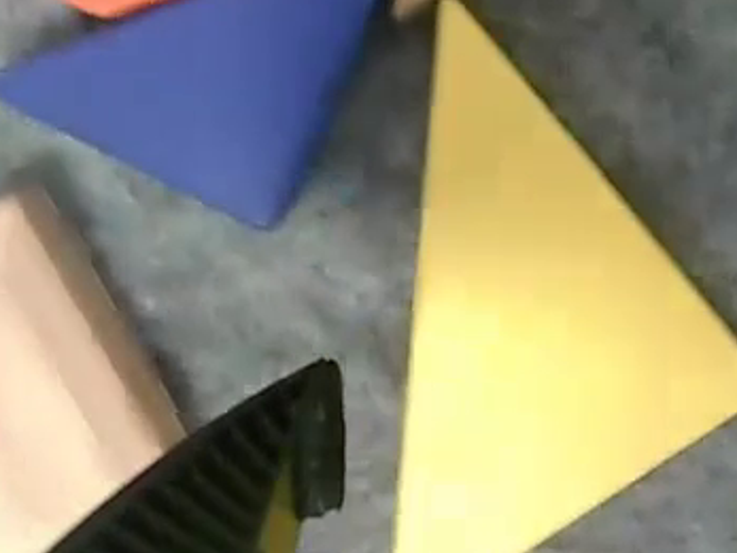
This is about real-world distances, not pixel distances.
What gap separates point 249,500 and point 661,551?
0.075m

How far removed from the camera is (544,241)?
0.127 meters

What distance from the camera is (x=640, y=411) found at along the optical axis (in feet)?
0.424

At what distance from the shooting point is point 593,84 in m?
0.130

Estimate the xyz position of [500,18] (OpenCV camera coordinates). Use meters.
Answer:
(0.018, -0.036, 0.130)

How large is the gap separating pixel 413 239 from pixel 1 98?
6.2 centimetres

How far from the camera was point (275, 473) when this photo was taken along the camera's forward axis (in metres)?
0.104

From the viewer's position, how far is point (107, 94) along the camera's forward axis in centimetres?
13.5

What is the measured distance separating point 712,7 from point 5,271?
10.8 cm

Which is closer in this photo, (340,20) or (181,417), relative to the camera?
(340,20)

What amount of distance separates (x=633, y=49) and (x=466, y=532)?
0.232ft

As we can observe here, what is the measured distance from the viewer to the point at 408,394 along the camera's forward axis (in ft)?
0.440

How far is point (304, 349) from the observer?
0.150 metres

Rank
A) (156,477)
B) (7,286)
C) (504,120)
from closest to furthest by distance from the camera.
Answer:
(156,477), (504,120), (7,286)

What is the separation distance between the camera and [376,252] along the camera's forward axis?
143 millimetres

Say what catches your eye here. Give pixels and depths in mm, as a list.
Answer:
- dark blue triangle (230, 75): 131 mm
- yellow triangle (536, 330): 129 mm

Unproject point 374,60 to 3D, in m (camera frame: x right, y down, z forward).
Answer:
(0.001, -0.031, 0.136)

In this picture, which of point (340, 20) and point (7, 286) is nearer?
point (340, 20)
